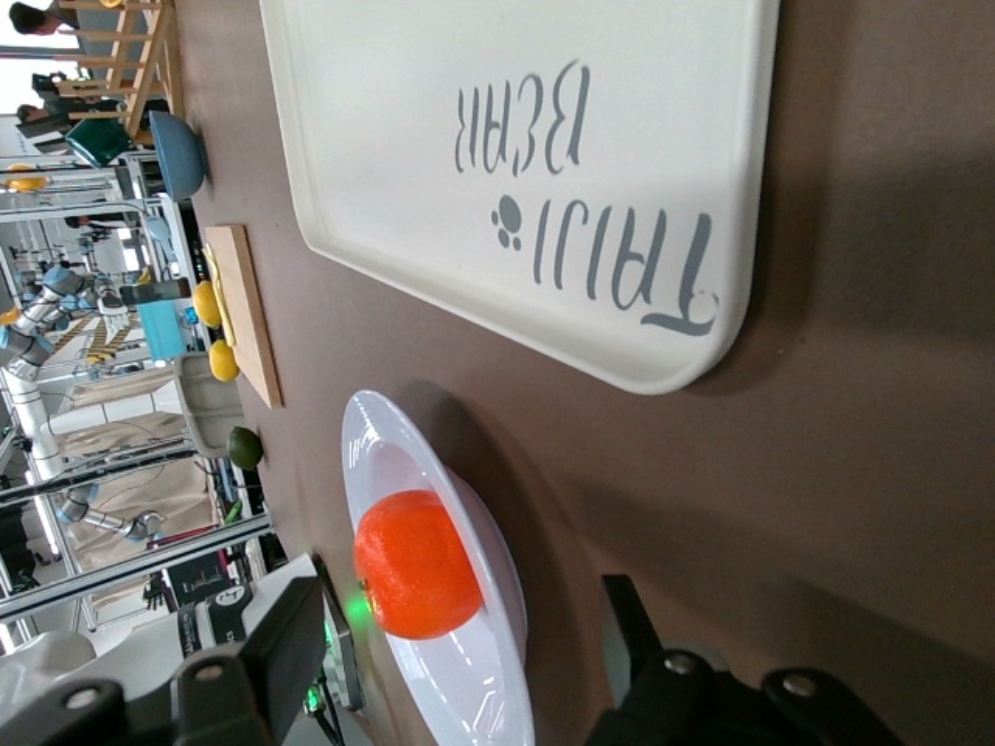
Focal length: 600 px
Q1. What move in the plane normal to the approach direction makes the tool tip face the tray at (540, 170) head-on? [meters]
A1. Right 0.024 m; up 0.122 m

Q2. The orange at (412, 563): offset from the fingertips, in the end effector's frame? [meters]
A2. Left 0.030 m; down 0.043 m; forward 0.116 m

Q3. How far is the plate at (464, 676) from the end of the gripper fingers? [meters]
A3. 0.208 m

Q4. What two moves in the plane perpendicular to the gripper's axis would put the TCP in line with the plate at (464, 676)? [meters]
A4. Left 0.009 m; down 0.131 m

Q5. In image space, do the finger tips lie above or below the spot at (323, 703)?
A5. Above

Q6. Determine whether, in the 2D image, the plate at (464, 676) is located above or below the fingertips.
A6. Below

